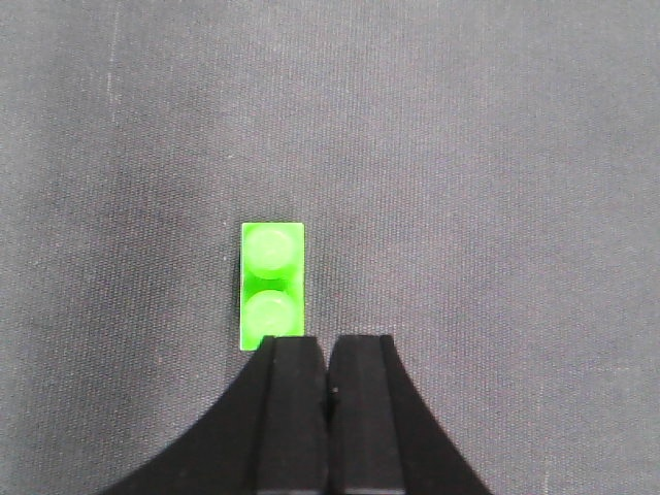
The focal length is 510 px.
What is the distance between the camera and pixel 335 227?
0.939 ft

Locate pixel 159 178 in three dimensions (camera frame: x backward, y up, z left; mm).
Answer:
(-281, 25, 87)

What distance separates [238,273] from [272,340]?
177 millimetres

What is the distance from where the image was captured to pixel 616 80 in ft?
1.022

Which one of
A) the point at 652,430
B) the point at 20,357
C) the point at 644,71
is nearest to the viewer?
the point at 20,357

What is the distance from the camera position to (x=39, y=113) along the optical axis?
0.920 feet

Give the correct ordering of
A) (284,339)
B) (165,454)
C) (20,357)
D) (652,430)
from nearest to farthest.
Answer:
(165,454) → (284,339) → (20,357) → (652,430)

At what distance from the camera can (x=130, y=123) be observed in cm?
28.3

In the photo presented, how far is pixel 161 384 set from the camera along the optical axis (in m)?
0.267

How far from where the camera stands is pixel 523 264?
0.957 ft

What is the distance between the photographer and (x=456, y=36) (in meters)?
0.305

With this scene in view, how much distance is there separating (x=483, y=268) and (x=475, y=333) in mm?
36

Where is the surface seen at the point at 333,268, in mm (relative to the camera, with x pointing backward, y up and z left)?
(-283, -24, -9)

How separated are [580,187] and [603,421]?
0.432ft

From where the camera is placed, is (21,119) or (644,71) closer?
(21,119)

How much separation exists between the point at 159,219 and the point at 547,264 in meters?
0.219

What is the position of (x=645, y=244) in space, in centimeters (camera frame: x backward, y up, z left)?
(-30.0, -1.2, -19.1)

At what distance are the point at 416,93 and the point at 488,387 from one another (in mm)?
171

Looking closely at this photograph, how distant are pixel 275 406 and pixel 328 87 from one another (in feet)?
0.780

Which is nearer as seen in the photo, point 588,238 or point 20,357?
point 20,357

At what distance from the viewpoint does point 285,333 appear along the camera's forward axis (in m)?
0.226

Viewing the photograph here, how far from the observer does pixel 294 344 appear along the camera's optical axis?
0.336 feet

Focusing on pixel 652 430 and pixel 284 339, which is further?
pixel 652 430
